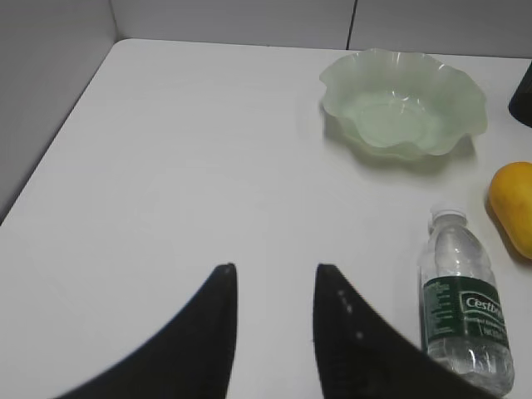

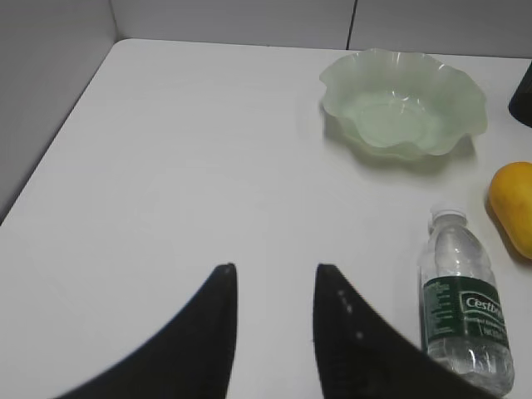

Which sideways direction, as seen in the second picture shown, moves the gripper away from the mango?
left
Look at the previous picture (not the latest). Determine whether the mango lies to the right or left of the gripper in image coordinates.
right
